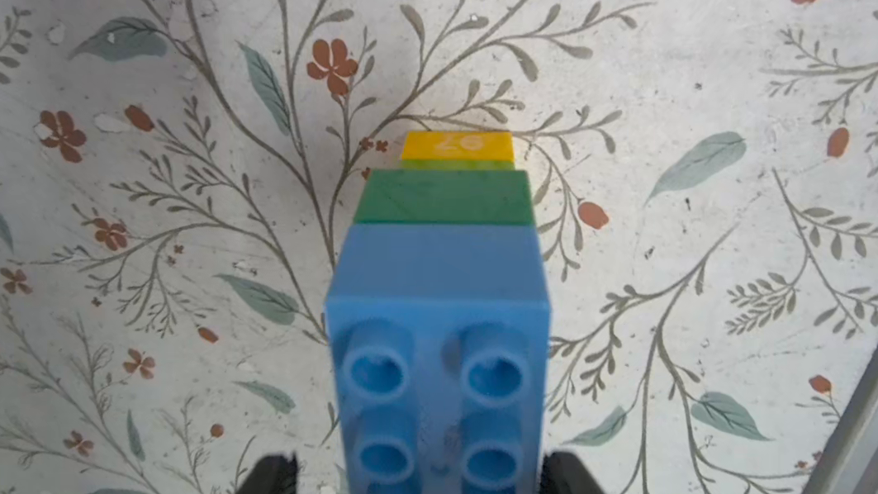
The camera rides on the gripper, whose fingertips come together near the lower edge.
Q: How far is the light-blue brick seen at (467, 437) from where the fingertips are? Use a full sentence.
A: The separation between the fingertips and the light-blue brick seen at (467, 437) measures 1.7 cm.
